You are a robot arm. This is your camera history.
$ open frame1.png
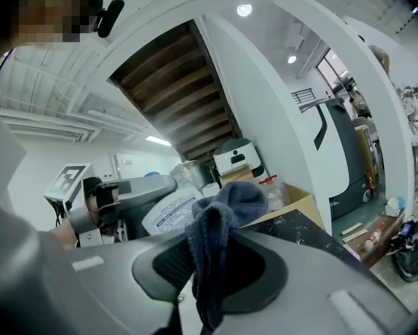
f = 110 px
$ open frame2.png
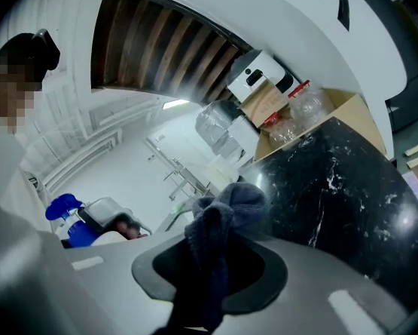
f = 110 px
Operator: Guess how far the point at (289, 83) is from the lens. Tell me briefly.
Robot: Roughly 0.69 metres.
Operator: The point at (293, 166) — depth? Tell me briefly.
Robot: I'd say 0.18 metres.
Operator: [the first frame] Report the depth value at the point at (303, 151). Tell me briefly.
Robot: I'd estimate 0.50 metres.
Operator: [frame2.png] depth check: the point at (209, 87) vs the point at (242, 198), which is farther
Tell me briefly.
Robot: the point at (209, 87)
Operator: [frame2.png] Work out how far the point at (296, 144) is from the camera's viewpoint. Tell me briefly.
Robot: The camera is 0.21 metres from the point at (296, 144).
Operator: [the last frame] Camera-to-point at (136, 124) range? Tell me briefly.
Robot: Roughly 2.56 metres.
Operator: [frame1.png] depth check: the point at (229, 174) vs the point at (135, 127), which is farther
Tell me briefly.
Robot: I think the point at (135, 127).
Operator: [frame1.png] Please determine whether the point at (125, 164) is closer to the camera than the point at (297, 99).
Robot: yes
